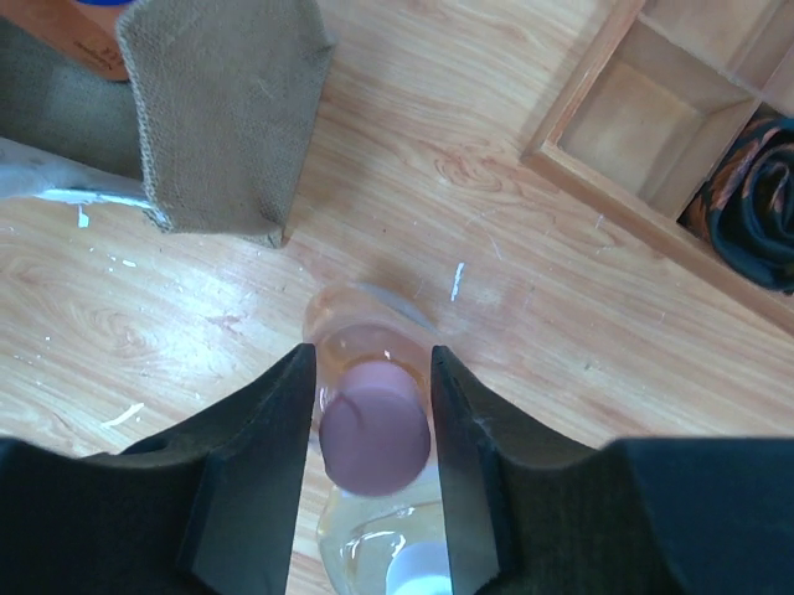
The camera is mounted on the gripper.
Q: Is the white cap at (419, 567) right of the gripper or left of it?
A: right
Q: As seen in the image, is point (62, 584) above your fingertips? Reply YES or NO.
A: NO
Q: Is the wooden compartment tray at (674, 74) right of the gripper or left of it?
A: right
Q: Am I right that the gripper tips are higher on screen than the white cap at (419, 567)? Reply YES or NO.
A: YES
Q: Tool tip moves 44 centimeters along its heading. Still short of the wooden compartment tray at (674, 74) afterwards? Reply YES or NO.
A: NO
